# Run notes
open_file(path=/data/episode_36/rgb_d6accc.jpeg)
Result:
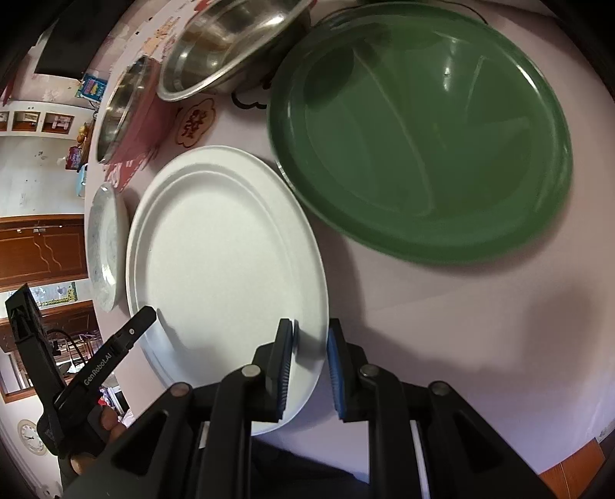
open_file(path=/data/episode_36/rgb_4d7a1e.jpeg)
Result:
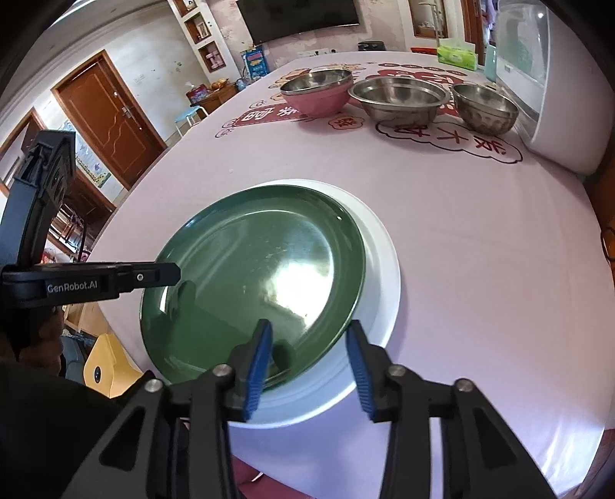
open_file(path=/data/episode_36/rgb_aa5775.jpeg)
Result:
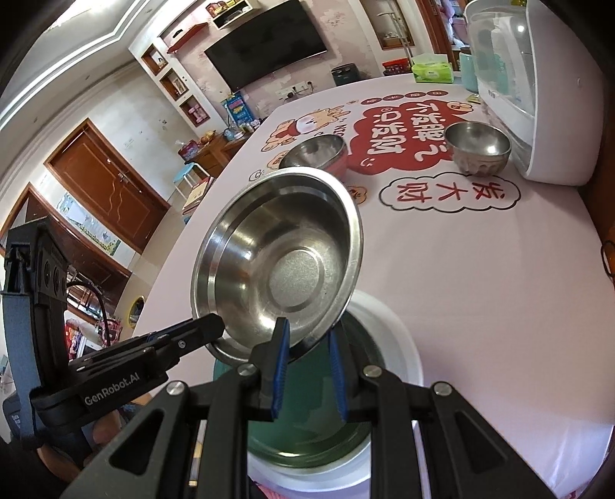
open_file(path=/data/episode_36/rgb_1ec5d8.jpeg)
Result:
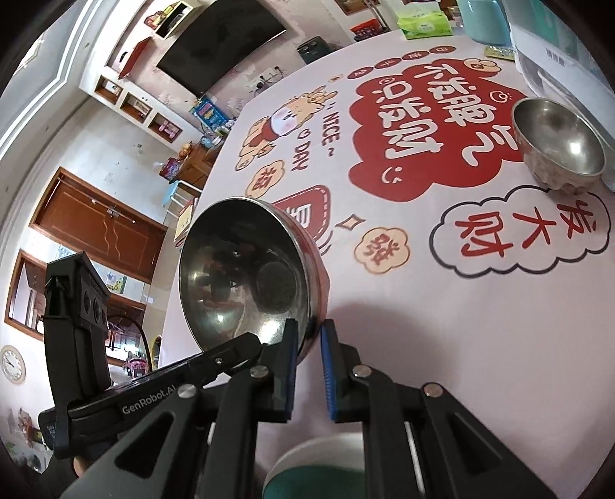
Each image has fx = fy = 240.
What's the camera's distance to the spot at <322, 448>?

15.5 centimetres.

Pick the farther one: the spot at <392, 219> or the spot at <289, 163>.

The spot at <289, 163>.

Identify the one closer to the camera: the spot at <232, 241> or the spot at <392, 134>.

The spot at <232, 241>.

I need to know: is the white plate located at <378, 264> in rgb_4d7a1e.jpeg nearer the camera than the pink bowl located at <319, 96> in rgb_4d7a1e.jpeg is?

Yes.

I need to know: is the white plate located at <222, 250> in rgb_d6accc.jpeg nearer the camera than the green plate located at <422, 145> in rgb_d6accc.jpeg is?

No.

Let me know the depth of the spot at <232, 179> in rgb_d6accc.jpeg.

13.5 centimetres.

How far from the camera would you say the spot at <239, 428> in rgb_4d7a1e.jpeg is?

14.1 centimetres.

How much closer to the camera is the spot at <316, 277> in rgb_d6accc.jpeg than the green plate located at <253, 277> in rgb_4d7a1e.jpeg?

5.0 centimetres.

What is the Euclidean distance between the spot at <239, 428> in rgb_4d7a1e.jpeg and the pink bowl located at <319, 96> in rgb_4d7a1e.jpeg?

39.9 centimetres.

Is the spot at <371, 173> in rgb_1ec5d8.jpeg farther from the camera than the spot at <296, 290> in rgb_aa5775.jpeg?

Yes.

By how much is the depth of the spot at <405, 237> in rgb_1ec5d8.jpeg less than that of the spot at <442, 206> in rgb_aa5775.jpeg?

6.4 centimetres.

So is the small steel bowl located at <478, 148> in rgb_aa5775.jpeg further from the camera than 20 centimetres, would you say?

Yes.

